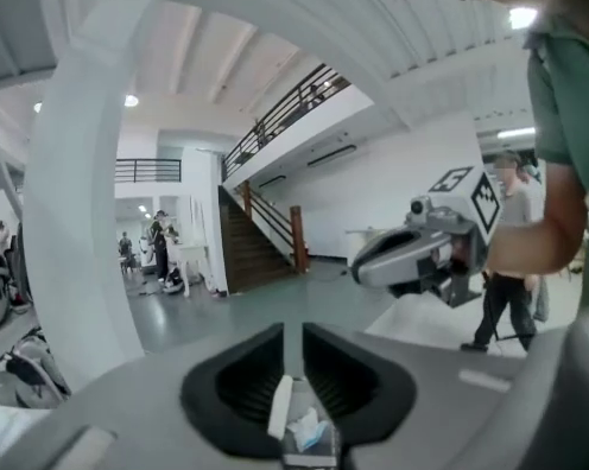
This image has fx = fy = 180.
Q: Please report how much more distance separates the camera from point (261, 220) than from point (348, 137). A rough figure will do.
A: 4 feet
Q: Range to point (280, 103)? A rough figure will do.
A: 11 feet
Q: farther from camera: point (333, 221) or point (251, 321)?
A: point (333, 221)
Q: Please tell me the depth of point (242, 251) as seen from the camera. A rough figure will do.
A: 11 feet
Q: Let me check the distance from point (325, 311) to point (242, 251). A rough figure will do.
A: 7 feet
